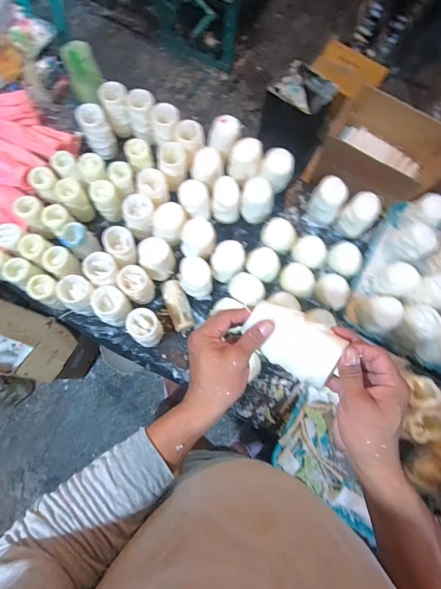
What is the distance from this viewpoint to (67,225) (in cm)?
65.0

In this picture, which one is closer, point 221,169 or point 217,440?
point 221,169

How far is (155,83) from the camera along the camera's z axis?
5.887 feet

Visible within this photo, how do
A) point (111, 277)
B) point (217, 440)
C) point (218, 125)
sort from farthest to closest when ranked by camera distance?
point (217, 440), point (218, 125), point (111, 277)

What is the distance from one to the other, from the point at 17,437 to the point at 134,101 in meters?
1.281

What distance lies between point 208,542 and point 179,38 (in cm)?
215.3

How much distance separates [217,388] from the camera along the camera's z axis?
34.2 centimetres

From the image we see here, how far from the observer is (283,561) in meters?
0.246

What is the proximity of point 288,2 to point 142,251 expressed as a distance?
1841 mm

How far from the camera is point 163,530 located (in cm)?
30.7

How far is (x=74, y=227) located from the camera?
0.644 m

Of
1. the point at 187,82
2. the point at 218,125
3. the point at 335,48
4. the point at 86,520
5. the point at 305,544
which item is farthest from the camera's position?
the point at 187,82

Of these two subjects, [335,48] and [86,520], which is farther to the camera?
[335,48]

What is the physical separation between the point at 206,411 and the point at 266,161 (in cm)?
57.7

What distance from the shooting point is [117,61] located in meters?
1.810

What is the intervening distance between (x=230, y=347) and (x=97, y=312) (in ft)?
1.198

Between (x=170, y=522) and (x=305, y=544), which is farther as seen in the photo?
(x=170, y=522)

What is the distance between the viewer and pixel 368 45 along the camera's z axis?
1.642 m

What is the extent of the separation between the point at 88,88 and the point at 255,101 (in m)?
1.138

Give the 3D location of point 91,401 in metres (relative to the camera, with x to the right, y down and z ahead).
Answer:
(-0.529, 0.438, 1.304)

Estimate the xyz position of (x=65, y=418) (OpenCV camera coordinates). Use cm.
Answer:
(-62.8, 50.2, 128.6)

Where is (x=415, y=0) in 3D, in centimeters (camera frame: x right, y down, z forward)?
(91.2, -137.1, 148.2)

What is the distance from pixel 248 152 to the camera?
0.709m
